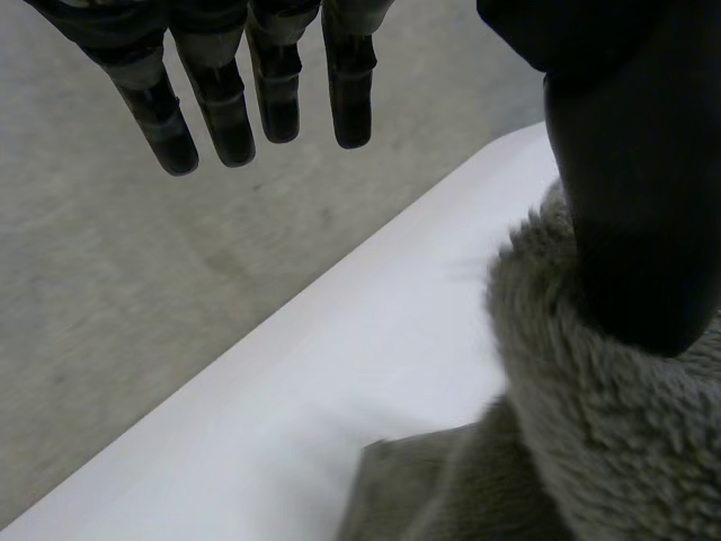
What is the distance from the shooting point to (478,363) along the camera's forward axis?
36.4cm

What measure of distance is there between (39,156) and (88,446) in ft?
1.15

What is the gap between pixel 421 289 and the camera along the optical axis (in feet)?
1.71

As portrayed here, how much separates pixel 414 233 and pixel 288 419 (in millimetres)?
363

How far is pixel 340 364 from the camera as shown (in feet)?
1.49

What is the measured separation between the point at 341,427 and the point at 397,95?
63.0 cm

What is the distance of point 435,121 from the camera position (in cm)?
84.7

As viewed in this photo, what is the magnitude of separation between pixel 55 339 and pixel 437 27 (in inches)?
32.48

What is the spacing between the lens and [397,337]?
45.1cm

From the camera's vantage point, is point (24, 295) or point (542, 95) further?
point (542, 95)

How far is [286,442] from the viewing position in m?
0.38

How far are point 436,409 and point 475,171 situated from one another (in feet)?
1.89

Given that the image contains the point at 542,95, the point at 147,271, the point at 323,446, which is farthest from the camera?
the point at 542,95

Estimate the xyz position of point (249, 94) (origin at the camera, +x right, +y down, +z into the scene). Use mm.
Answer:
(-165, -265, 648)

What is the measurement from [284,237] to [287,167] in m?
0.11

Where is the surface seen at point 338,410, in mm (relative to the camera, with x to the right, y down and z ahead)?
(-20, 120, 389)

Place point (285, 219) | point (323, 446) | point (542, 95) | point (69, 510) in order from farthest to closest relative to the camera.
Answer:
point (542, 95) → point (285, 219) → point (69, 510) → point (323, 446)

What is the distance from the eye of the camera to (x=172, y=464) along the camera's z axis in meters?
0.43

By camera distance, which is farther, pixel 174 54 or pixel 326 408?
pixel 174 54

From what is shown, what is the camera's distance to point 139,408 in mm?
562

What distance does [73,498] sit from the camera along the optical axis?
1.535ft

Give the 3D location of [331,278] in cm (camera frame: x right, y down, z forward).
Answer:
(-4.5, 0.7, 67.3)
